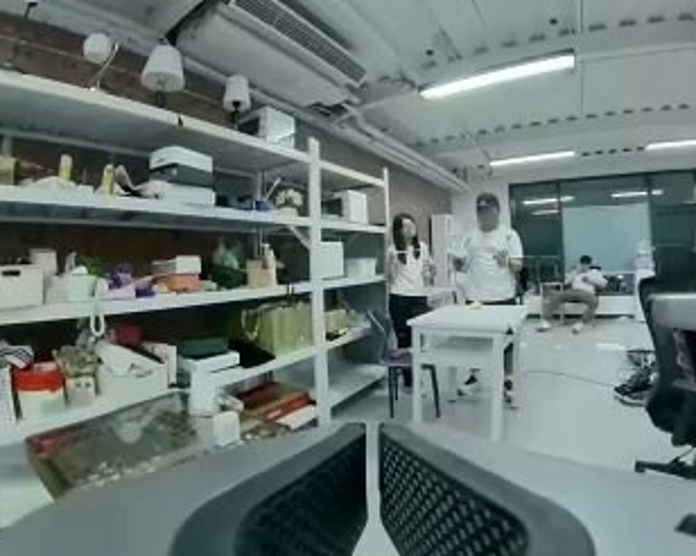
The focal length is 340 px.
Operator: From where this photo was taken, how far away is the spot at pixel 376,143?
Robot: That's 3.51m.
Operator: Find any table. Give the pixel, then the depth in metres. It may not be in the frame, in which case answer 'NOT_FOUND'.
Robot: 464,324, 1.85m
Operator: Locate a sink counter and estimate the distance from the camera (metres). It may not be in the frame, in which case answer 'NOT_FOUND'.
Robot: NOT_FOUND
